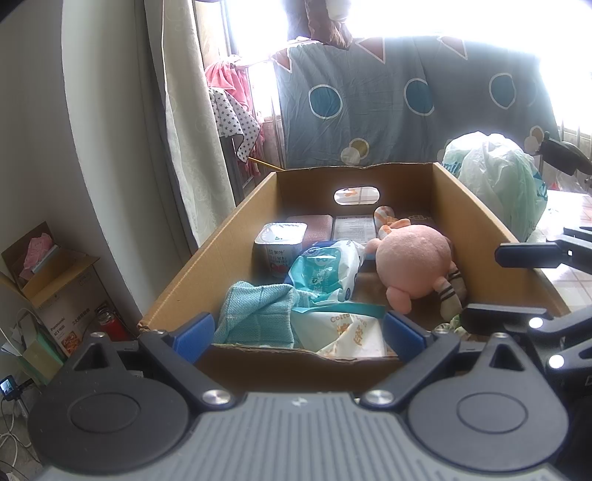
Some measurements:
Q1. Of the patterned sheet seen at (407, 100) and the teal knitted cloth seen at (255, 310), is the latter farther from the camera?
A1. no

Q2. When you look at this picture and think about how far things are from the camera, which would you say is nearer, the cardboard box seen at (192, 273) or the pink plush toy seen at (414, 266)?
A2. cardboard box

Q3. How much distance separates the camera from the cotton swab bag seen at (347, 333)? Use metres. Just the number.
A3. 0.255

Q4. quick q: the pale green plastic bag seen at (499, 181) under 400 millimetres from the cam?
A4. yes

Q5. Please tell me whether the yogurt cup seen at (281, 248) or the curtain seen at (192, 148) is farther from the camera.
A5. curtain

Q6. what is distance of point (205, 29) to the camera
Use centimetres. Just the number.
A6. 139.2

